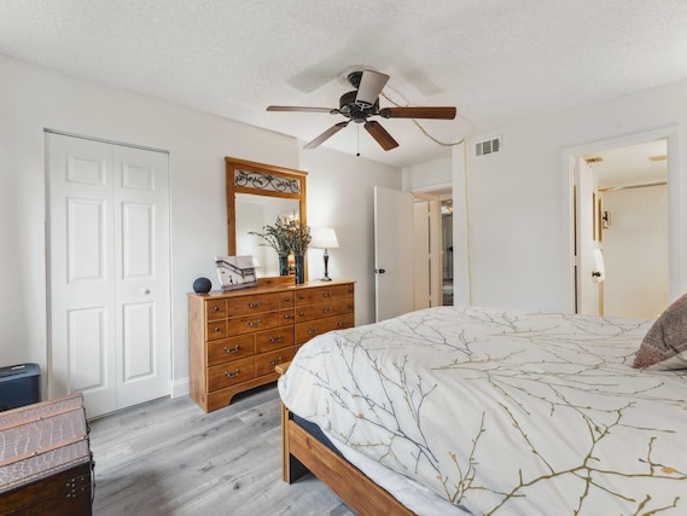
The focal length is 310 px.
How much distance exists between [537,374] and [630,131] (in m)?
2.79

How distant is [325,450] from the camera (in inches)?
54.6

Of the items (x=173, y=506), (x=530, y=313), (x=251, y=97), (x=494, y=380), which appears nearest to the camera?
(x=494, y=380)

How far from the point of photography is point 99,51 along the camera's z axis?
1992 millimetres

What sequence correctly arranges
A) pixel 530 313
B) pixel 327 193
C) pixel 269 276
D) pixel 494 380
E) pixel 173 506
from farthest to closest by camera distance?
pixel 327 193 → pixel 269 276 → pixel 530 313 → pixel 173 506 → pixel 494 380

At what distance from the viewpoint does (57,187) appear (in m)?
2.23

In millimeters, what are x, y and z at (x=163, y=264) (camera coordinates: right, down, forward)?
(-1537, 51, 2694)

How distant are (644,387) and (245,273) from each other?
2699mm

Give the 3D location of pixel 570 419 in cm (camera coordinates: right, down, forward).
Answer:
(58, 41, 79)

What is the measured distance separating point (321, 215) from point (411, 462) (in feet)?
10.1

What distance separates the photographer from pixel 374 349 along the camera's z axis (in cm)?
133

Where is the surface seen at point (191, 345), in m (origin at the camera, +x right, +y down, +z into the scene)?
(-1.30, 0.75, 2.70)

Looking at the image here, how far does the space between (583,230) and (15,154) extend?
4.58 m

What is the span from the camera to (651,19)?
5.75 ft

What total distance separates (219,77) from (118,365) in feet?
7.63

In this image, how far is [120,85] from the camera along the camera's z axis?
240cm

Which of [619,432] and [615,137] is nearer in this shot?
[619,432]

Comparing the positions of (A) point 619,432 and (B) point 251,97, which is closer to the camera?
(A) point 619,432

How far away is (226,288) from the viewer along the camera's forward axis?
2746 mm

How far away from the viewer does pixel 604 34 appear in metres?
1.87

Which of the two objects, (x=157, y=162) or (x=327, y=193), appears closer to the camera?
(x=157, y=162)

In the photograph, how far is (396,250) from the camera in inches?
176

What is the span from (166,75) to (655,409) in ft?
9.99
